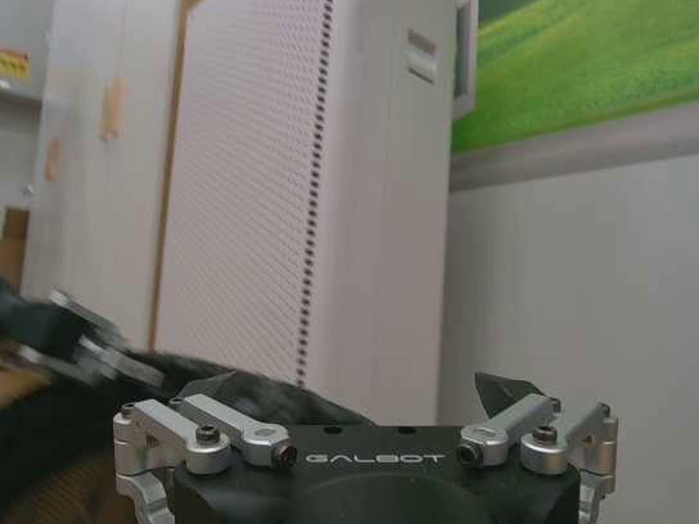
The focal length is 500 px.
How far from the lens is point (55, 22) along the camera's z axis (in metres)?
2.25

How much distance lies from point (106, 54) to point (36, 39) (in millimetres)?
1556

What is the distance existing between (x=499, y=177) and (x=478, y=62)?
0.918 ft

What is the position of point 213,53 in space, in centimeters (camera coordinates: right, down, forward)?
(-27.4, -42.2, 100.8)

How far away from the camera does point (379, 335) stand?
2.526 ft

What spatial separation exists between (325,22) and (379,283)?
1.300ft

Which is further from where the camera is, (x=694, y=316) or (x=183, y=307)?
(x=183, y=307)

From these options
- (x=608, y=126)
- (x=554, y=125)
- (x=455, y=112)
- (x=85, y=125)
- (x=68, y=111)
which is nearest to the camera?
(x=608, y=126)

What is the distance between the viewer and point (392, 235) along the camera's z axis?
79.5 cm

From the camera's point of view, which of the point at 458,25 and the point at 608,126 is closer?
the point at 608,126

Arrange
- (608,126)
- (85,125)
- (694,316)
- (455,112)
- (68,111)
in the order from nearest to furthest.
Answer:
(694,316) < (608,126) < (455,112) < (85,125) < (68,111)

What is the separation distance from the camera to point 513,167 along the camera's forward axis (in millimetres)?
1037

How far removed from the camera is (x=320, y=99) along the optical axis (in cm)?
73.2

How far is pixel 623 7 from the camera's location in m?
0.90

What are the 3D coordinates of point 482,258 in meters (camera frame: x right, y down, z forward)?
(0.278, -0.007, 1.067)

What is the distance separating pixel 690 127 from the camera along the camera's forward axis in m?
0.81

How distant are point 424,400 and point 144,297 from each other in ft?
2.19

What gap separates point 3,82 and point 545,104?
278.0 cm

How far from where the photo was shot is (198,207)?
0.99 meters

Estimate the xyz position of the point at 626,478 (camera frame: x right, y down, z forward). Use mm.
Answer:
(441, 346, 807)

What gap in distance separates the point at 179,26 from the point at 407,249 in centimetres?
80.4

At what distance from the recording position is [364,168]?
0.75m

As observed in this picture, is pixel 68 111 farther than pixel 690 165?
Yes
